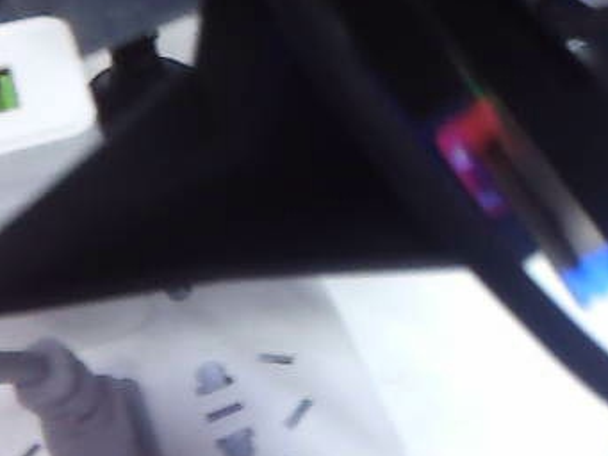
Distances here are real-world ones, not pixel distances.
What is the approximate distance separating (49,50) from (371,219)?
6.8cm

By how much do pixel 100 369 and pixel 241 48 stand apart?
0.341 feet

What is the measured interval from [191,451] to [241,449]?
10 mm

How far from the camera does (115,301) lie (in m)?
0.189

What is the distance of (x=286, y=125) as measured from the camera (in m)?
0.117

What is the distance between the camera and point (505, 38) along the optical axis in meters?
0.091

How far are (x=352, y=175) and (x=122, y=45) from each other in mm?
87

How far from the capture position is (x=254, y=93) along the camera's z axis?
11.4cm

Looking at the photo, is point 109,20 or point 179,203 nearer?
point 179,203

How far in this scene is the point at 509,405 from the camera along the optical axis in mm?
210

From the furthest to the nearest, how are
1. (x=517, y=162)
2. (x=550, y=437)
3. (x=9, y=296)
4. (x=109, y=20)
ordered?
(x=550, y=437) → (x=109, y=20) → (x=9, y=296) → (x=517, y=162)

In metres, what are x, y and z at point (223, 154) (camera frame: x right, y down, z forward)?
(-0.012, -0.011, 0.121)

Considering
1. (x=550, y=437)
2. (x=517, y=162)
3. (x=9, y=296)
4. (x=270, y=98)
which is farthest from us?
(x=550, y=437)

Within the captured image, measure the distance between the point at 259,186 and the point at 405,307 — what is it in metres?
0.111

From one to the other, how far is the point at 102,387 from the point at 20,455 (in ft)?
0.098

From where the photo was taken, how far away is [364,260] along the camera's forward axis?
0.117 metres

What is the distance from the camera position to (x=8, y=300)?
138 millimetres

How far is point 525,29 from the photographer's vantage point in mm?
92

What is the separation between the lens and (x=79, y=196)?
129mm

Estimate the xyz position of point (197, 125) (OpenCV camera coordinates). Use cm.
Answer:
(-1.6, -1.5, 12.0)

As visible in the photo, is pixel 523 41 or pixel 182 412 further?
pixel 182 412

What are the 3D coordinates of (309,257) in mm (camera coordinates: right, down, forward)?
(1, 4, 119)

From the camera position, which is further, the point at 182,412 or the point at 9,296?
the point at 182,412
